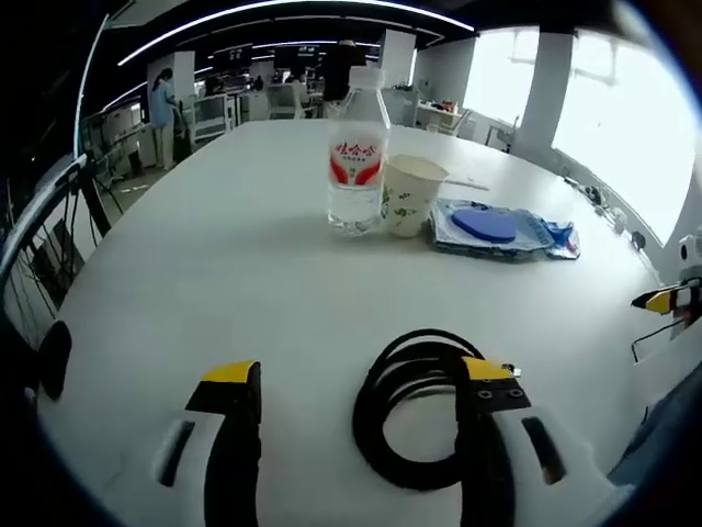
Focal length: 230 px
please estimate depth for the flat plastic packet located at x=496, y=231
0.278 meters
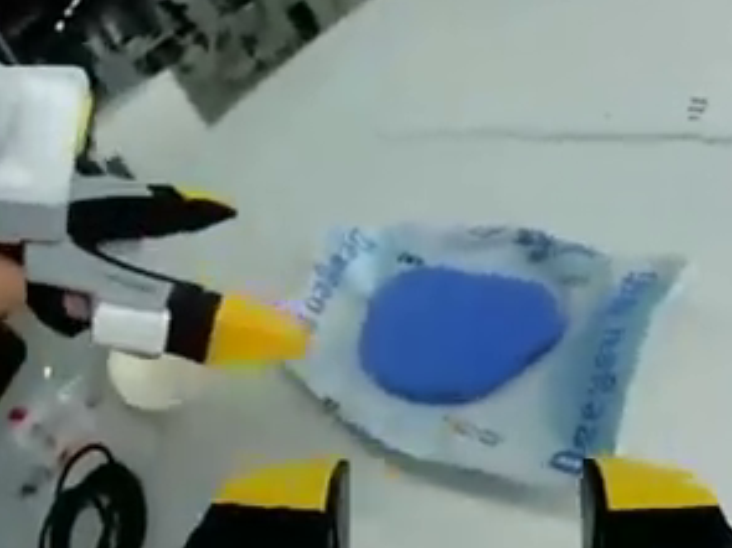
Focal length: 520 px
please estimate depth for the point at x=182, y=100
2.040 meters
